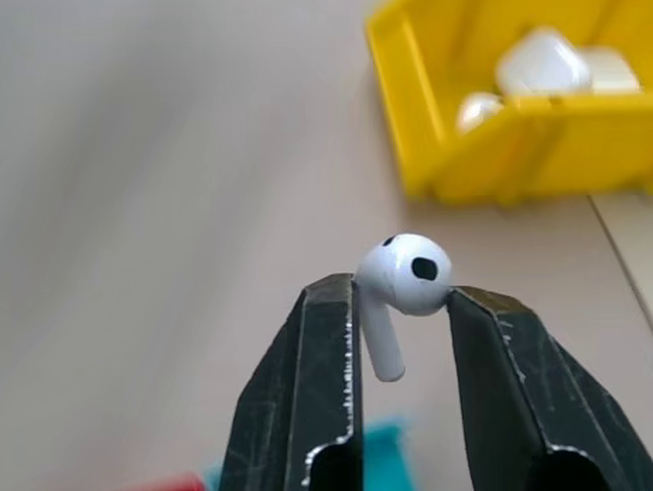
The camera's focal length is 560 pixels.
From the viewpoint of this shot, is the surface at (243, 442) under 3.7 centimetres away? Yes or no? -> no
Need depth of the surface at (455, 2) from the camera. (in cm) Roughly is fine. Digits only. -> 29
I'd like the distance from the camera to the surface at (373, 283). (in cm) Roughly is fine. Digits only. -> 10
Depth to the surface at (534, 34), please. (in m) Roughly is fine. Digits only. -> 0.31
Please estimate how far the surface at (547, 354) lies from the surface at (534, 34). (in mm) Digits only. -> 288
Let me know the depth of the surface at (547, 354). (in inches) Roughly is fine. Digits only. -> 3
